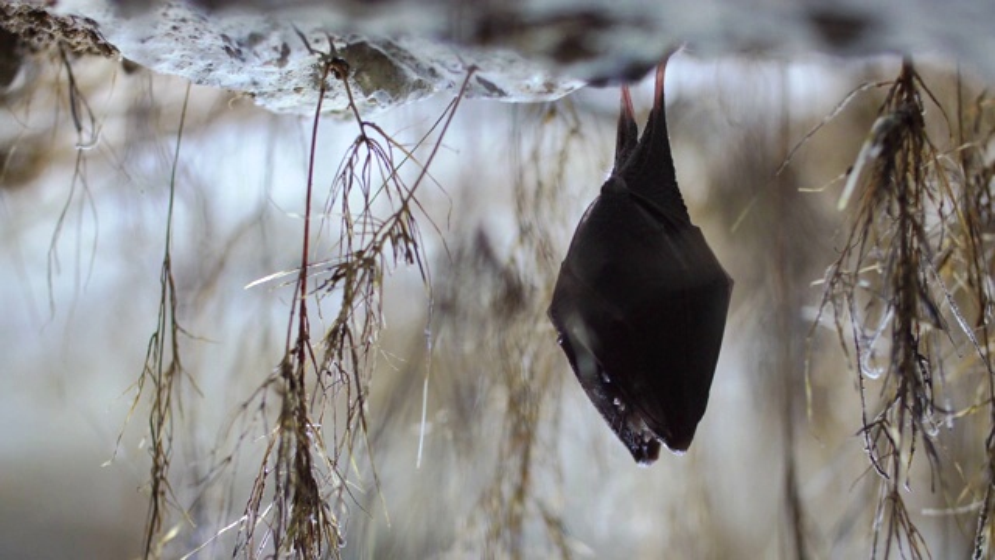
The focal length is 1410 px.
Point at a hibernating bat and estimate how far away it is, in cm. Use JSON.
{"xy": [642, 296], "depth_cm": 22.4}
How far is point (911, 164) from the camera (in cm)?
19.8
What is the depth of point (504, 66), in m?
0.202
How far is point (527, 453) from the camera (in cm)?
30.5
